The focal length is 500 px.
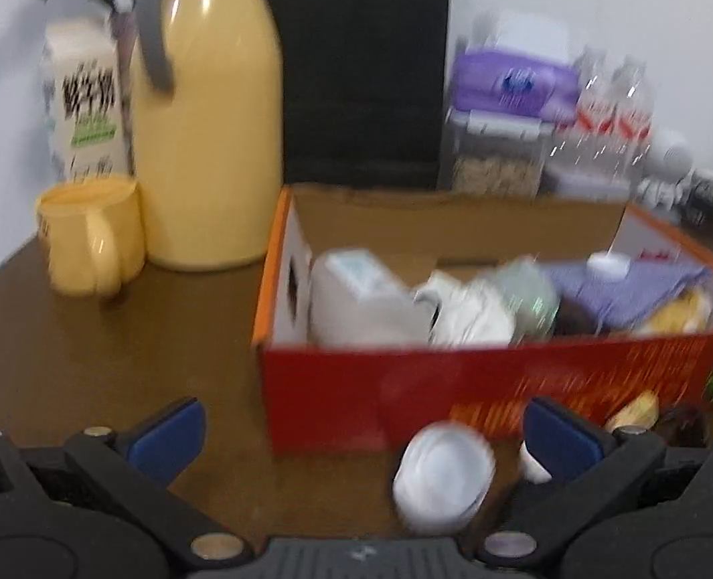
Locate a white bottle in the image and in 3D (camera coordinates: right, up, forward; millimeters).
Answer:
(356, 299), at (0, -5, 260)

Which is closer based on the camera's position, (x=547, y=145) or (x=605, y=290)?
(x=605, y=290)

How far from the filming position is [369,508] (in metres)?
0.220

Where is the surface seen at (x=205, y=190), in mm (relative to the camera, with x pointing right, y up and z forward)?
(-126, 82, 400)

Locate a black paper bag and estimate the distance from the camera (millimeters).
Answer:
[363, 51], 487 millimeters

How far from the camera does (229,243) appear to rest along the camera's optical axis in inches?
16.77

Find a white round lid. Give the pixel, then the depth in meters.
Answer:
(443,473), 0.207 meters

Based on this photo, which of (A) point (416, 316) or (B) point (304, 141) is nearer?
(A) point (416, 316)

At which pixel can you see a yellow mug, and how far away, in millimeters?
(92, 239), 335 millimeters

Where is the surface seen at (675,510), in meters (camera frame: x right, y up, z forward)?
(0.048, -0.034, 0.059)

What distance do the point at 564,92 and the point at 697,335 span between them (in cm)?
33.7

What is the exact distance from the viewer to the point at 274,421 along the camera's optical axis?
23.1 cm

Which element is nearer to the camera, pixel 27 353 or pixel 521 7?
pixel 27 353

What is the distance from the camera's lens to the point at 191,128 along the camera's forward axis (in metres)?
0.374

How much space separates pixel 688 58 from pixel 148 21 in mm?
734

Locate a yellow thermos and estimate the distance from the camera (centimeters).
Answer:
[205, 98], 36.5 centimeters

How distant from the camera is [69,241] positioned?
0.357 metres

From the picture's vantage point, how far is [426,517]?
197 mm

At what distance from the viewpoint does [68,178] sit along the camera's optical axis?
451mm

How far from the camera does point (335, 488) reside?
0.754 feet

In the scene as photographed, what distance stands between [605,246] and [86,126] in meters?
0.544

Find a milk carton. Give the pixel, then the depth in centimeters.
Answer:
[85, 105], 43.5 centimeters

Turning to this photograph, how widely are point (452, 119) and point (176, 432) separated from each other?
0.474m
